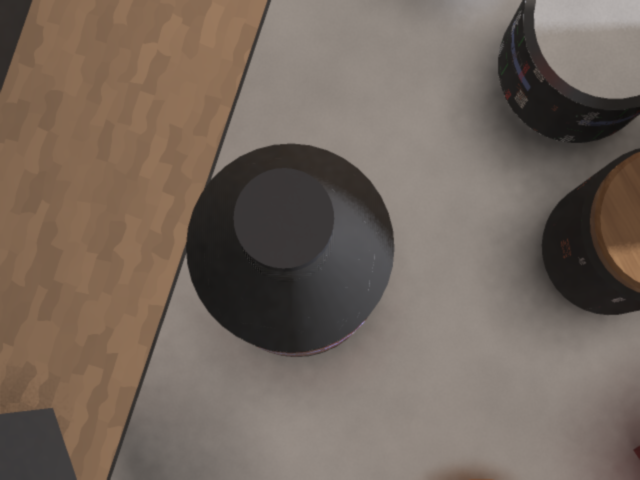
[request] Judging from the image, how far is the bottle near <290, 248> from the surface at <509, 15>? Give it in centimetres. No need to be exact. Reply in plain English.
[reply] Straight-line distance, the bottle near <290, 248> to the surface at <509, 15>: 34 centimetres.
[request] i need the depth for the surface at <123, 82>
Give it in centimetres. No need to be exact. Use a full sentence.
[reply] The camera is separated from the surface at <123, 82> by 160 centimetres.
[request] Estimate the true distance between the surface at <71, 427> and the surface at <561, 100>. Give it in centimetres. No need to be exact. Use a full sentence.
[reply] A string stretched from the surface at <71, 427> to the surface at <561, 100> would measure 94 centimetres.
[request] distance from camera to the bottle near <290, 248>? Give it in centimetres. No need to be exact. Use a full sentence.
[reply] Seen from the camera, the bottle near <290, 248> lies at a depth of 51 centimetres.
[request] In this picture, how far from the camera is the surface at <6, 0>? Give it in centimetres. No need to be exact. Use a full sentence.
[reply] The surface at <6, 0> lies at roughly 151 centimetres from the camera.
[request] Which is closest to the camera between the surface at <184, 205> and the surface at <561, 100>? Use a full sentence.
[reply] Of the two, the surface at <184, 205> and the surface at <561, 100>, the one nearest the camera is the surface at <561, 100>.
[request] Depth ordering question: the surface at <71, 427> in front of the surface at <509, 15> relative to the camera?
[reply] no
